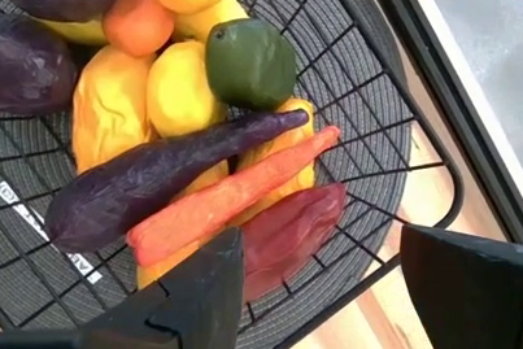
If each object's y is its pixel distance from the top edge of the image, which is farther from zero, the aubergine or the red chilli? the red chilli
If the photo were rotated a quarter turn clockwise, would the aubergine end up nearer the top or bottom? top
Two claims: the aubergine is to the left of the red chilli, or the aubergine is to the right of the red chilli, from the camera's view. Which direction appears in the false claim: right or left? right
